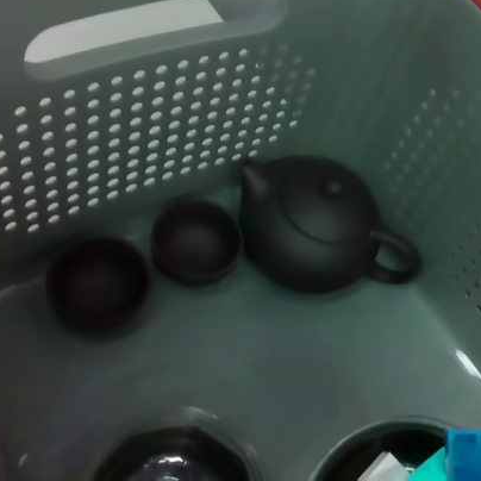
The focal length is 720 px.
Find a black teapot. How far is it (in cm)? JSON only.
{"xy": [314, 233], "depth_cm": 37.8}
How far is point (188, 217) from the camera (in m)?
0.400
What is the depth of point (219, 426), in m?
0.353
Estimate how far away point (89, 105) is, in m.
0.308
